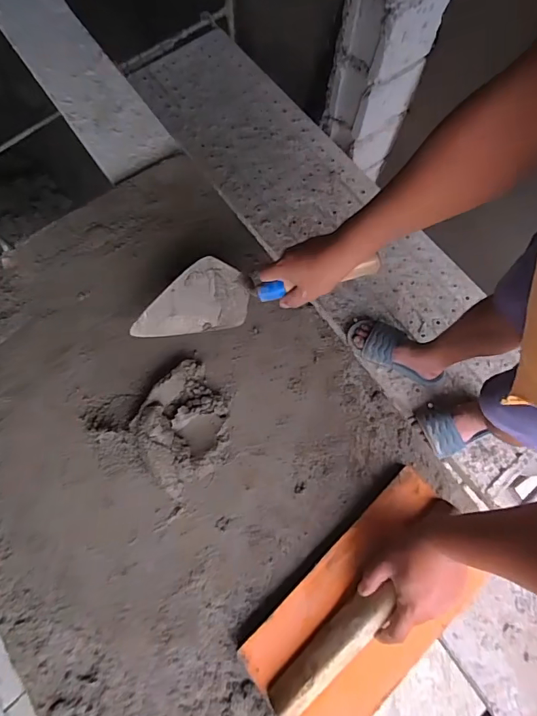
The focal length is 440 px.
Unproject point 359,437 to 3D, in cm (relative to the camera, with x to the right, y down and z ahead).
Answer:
(14.0, 11.0, 69.6)

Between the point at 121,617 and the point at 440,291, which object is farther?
the point at 440,291

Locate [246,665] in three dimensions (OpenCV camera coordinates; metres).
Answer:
(-0.025, 0.368, 0.614)

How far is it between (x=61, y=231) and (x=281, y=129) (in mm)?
914

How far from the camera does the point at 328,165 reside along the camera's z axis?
1340 mm

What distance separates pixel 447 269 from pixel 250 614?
3.324ft

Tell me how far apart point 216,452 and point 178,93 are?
1.28 m

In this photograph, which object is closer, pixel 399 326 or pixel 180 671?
pixel 180 671

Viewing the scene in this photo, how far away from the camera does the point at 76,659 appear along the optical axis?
2.108ft

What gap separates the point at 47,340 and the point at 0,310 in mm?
99

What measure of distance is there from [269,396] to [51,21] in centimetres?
96.6

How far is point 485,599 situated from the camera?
2.193 ft

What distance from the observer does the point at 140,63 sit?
1445 millimetres

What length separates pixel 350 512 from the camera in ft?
2.22

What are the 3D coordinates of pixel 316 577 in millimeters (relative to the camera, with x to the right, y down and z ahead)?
(66, 278, 637)

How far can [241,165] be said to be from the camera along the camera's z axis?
4.438 ft

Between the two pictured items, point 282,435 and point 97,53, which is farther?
point 97,53

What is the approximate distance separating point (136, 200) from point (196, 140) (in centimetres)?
72.2

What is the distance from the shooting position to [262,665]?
0.61 m

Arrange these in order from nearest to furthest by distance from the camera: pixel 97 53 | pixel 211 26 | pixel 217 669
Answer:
1. pixel 217 669
2. pixel 97 53
3. pixel 211 26

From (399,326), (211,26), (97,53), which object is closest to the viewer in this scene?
(97,53)

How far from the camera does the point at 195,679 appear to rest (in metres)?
0.64

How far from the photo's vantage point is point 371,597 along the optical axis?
1.958 feet
